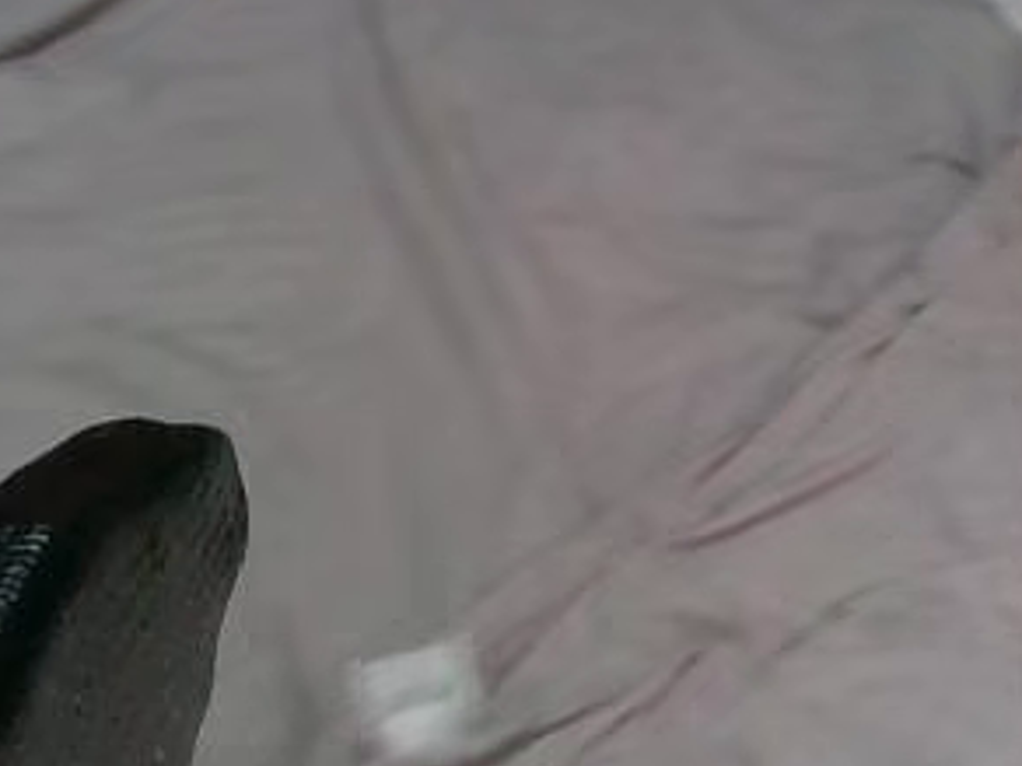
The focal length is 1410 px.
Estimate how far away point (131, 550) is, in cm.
8.0
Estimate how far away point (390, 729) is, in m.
0.42
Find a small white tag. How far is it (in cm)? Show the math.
Location: (418, 701)
Opposite edges: (363, 724), (481, 693)
Size in pixels = √((481 - 363)² + (724 - 693)²) = 122 px
True size ≈ 3.8 cm
Distance = focal length · true size / size in pixels = 1410 · 3.8 / 122 = 43.9 cm
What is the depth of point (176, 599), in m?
0.09
